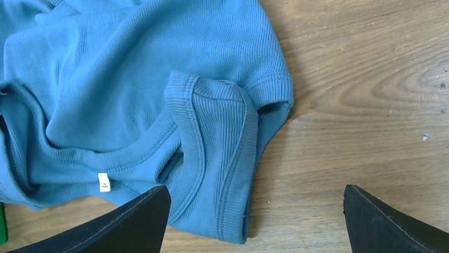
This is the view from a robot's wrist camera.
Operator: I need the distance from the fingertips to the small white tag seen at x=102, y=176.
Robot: The distance from the fingertips to the small white tag seen at x=102, y=176 is 18.9 centimetres.
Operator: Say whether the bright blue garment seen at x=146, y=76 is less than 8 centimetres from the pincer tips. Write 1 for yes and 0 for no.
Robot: 0
